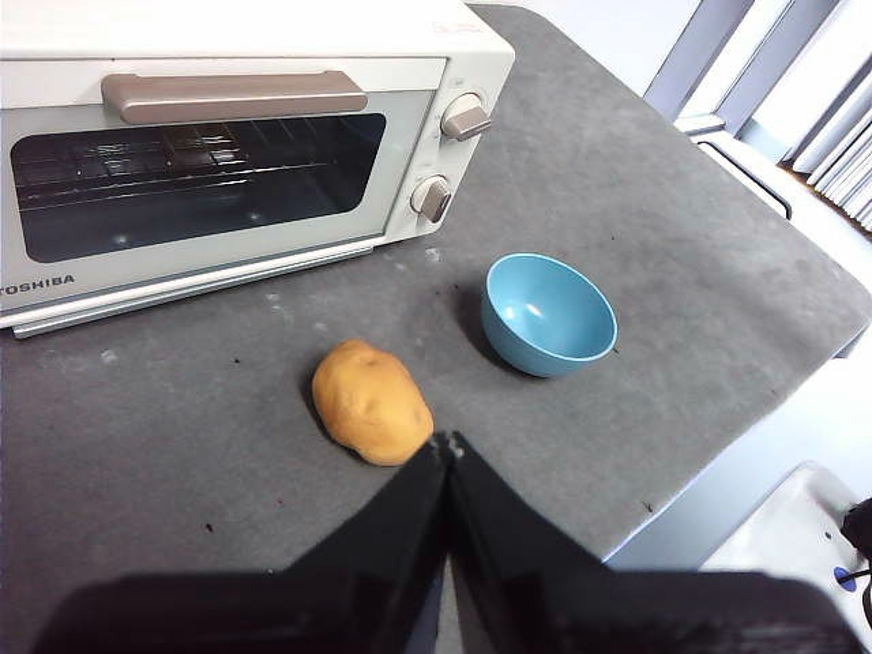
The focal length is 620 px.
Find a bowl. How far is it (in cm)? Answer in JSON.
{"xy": [549, 314], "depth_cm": 57.0}
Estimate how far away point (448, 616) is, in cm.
37.7
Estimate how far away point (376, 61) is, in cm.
38.6
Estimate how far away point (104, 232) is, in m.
0.367
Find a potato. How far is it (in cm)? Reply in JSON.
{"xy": [371, 401], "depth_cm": 40.3}
